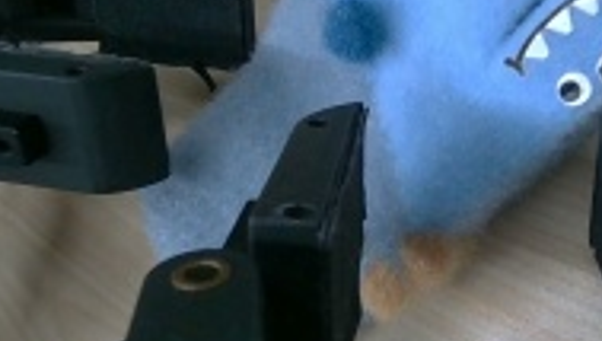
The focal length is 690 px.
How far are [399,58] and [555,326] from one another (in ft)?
0.189

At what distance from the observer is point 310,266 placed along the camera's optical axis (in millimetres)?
71

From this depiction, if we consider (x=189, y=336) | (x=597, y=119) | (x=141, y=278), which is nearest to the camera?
(x=189, y=336)

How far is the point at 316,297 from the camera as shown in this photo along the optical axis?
0.073 metres

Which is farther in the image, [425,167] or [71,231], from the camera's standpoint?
[71,231]

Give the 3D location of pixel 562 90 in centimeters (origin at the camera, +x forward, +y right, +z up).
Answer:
(11.0, 4.4, 1.3)

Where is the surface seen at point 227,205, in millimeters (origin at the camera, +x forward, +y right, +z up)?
(145, -14, -7)

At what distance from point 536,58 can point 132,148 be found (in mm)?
73

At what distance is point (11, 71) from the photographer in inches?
4.86

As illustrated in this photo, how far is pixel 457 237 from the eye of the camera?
11.9cm

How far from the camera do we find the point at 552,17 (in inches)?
4.39

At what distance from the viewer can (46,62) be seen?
125 mm

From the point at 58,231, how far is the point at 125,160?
0.459 feet

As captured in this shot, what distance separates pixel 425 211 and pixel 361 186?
1.18 inches

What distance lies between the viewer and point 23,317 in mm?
261

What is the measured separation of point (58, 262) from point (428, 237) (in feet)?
0.548

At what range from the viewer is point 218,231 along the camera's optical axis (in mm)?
143

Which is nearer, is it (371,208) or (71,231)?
(371,208)

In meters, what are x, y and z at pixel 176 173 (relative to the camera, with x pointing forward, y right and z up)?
(0.161, -0.027, 0.000)

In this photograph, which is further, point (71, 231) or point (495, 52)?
point (71, 231)

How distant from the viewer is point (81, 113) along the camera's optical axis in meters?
0.122

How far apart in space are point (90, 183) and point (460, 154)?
6.5cm

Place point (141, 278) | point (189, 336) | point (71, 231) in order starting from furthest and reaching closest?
point (71, 231), point (141, 278), point (189, 336)
